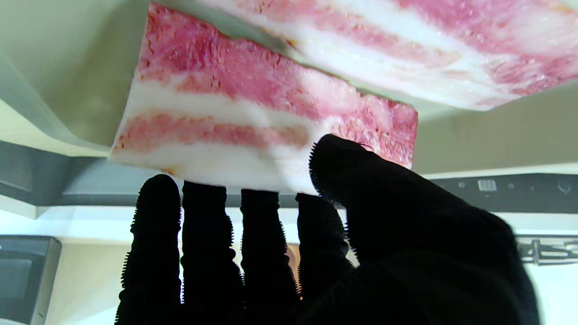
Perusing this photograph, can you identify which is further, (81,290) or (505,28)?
(81,290)

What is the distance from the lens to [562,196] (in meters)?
0.372

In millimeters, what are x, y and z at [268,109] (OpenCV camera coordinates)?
(-4, -20, 90)

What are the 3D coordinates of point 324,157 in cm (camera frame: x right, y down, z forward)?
(1.4, -0.2, 7.8)

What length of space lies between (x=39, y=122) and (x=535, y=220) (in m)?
0.559

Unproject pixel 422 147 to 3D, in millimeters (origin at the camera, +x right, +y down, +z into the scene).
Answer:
(104, -12, 179)

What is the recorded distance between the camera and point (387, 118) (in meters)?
0.134

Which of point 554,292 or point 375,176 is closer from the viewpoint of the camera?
point 375,176

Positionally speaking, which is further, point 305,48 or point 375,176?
point 305,48

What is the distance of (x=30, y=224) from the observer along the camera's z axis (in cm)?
42.0

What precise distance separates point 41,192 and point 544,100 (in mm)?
632

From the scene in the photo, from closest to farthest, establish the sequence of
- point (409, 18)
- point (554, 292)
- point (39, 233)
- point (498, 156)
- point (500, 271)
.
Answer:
point (500, 271) < point (409, 18) < point (498, 156) < point (554, 292) < point (39, 233)

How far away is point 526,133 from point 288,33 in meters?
0.137

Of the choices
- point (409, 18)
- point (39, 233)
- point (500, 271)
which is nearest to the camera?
point (500, 271)

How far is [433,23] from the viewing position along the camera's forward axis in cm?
7.4

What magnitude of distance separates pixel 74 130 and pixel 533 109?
217mm

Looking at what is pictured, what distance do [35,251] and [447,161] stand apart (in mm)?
589

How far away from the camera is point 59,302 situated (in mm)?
388

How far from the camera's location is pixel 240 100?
8.6cm

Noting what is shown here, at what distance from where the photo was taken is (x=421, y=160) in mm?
181

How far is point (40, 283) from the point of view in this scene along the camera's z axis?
0.387 m

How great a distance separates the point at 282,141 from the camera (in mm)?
95

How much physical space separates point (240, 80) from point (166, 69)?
23 mm
